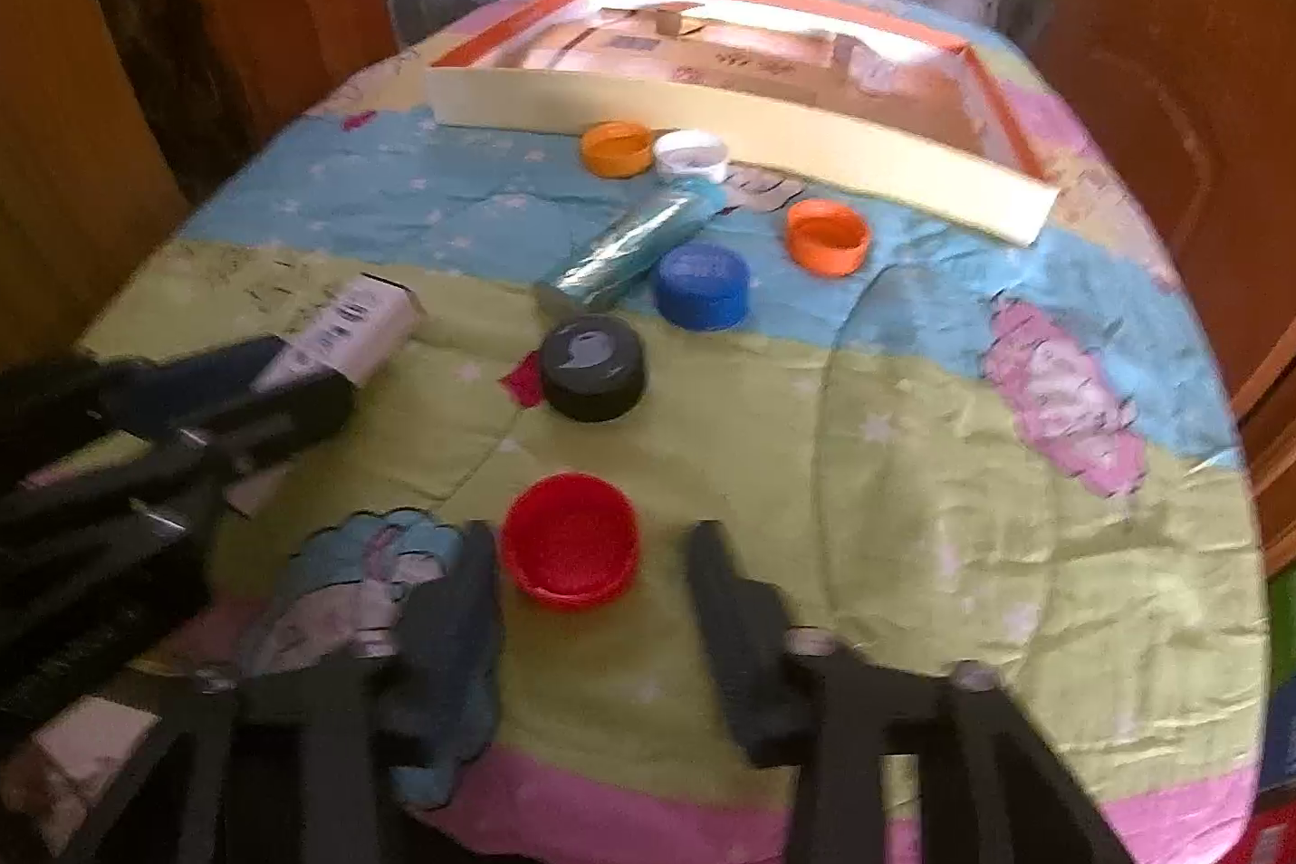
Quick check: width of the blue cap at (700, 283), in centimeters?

2.8cm

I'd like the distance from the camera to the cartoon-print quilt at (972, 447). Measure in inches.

5.3in

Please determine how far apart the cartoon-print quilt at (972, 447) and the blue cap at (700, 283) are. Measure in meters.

0.095m

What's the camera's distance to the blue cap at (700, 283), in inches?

6.3in

